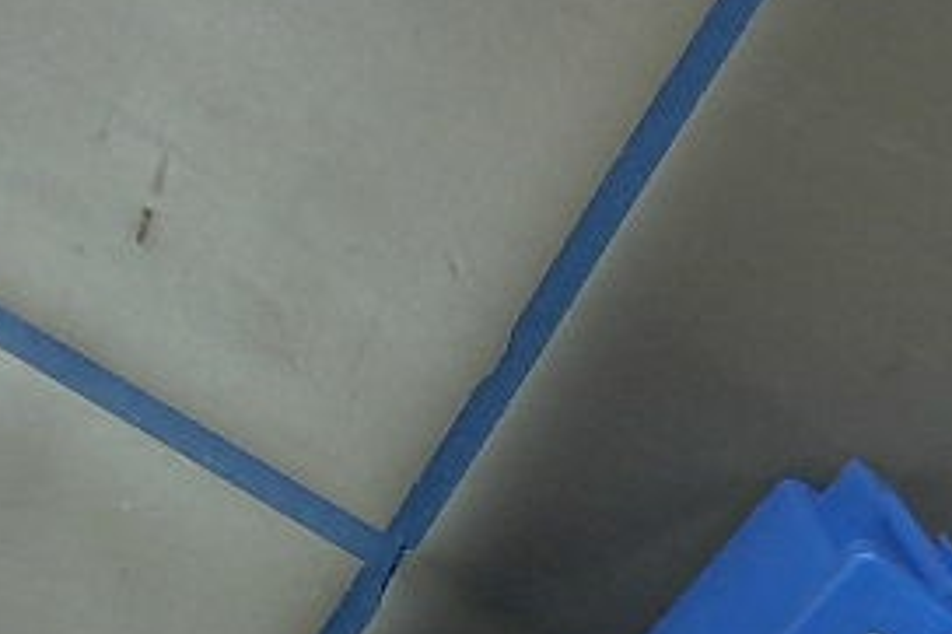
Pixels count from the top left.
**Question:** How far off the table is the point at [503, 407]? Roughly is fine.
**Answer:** The point at [503, 407] is 0mm above the table.

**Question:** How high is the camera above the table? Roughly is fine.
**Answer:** The camera is 427mm above the table.

